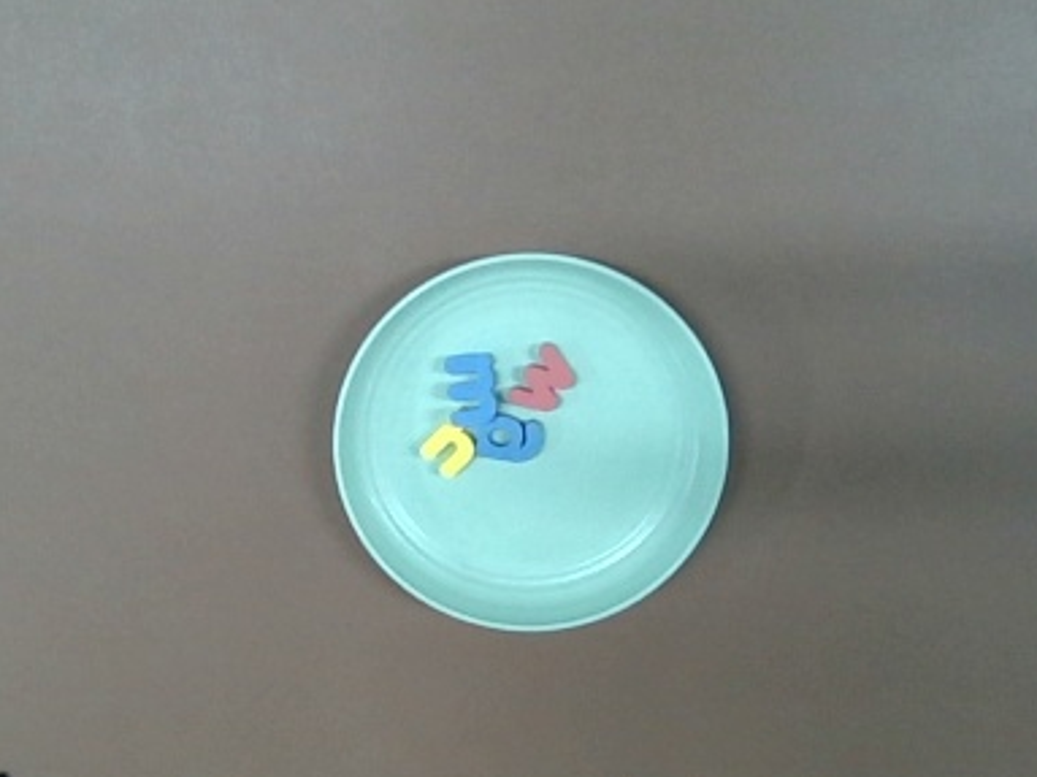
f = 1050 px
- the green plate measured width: 19.8 centimeters
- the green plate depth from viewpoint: 56.5 centimeters
